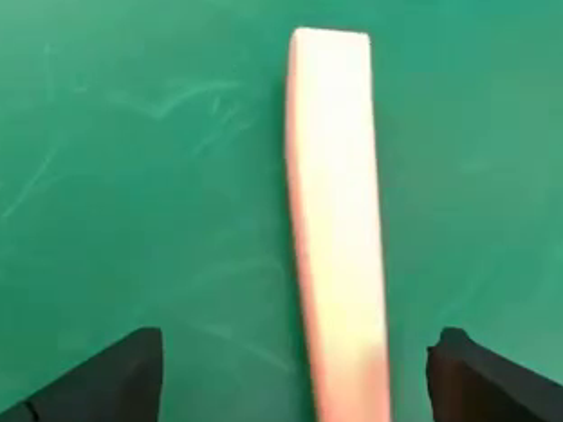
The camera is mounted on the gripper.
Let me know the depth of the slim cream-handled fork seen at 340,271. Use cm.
12.0 cm from the camera.
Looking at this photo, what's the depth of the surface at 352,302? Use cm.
Roughly 11.9 cm from the viewpoint.
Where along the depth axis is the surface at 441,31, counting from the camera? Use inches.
Looks like 6.7 in.
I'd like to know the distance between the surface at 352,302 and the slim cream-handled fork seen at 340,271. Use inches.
Somewhere around 0.3 in.
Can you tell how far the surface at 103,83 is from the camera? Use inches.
Approximately 5.5 in.
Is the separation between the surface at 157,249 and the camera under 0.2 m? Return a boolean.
True
